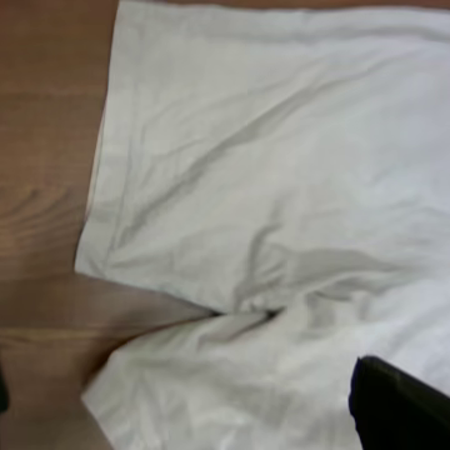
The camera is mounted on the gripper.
Estimate how far the cloth located at (326, 198) sits to the left or right of the gripper tips.
Answer: right by 0.153 metres
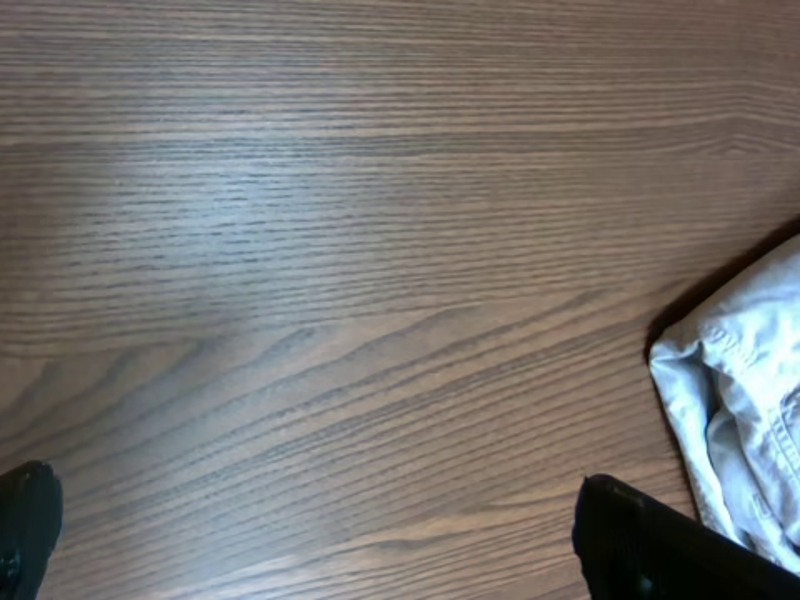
Estimate how far the cloth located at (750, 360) sits to the left or right of the gripper tips.
Answer: right by 0.262 metres
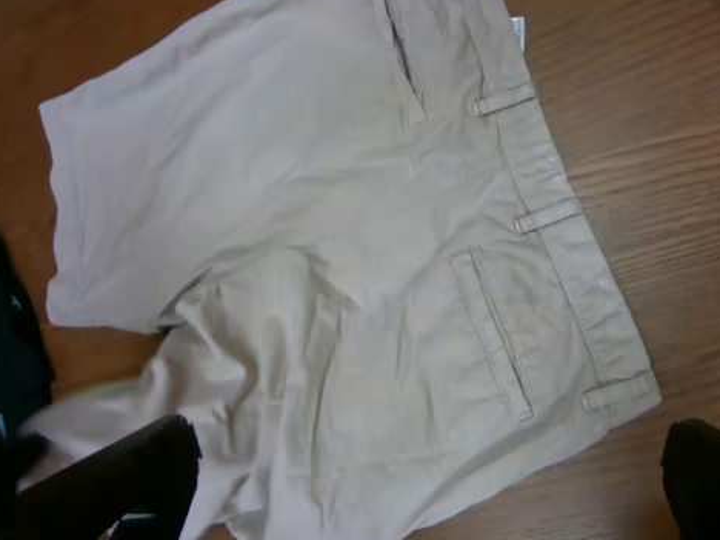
Estimate how far the cloth located at (319, 208) sits to the left or right of the gripper tips.
Answer: left by 0.106 metres
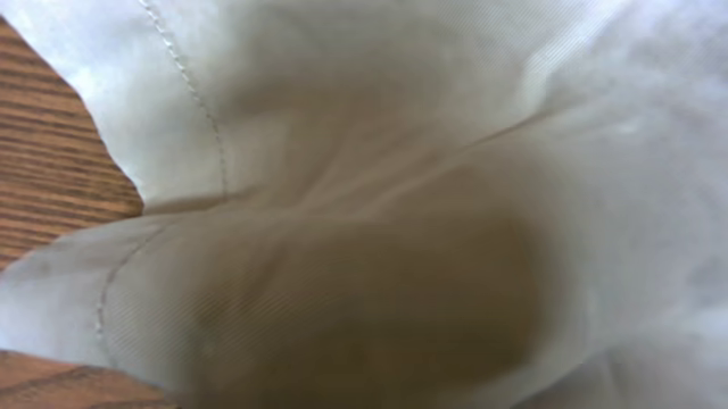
Estimate how far the pale cloth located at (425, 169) sits to the left or right of the gripper tips.
Answer: right by 0.017 metres
